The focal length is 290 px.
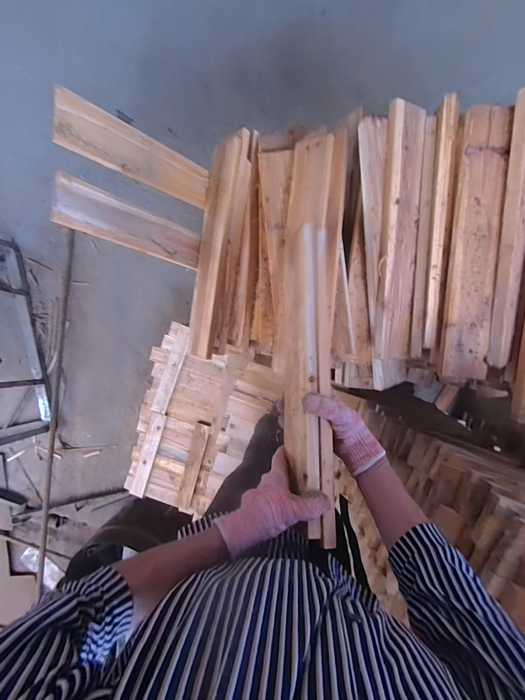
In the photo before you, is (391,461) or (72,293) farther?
(72,293)

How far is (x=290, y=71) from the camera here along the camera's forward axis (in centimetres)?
185.0

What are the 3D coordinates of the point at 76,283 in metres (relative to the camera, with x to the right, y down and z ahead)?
(-1.288, -0.462, 2.019)

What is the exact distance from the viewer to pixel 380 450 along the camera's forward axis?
0.42 metres

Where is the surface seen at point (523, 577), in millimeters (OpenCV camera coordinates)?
(356, 311, 405)

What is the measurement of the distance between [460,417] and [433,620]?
1720 millimetres

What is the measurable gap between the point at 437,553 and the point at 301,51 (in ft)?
8.42

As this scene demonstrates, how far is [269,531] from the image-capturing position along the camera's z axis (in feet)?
1.21

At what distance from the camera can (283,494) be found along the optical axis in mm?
399

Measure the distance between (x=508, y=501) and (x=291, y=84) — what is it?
2425mm

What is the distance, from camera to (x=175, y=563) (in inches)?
13.17

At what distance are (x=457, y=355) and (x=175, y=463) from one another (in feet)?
5.03

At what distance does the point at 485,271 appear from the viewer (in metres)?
0.55

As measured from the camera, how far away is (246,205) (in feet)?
2.23

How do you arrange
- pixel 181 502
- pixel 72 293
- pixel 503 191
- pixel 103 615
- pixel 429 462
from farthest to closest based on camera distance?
pixel 72 293
pixel 181 502
pixel 429 462
pixel 503 191
pixel 103 615

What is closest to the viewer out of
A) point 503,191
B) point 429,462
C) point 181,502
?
point 503,191

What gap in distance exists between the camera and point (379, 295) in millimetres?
590

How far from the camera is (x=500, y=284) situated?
0.55 m

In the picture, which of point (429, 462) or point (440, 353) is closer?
point (440, 353)

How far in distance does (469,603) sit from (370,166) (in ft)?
2.15

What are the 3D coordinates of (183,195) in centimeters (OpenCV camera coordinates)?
(-17.6, -34.2, 64.6)

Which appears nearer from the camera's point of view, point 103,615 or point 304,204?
point 103,615

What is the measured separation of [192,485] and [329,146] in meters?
1.64
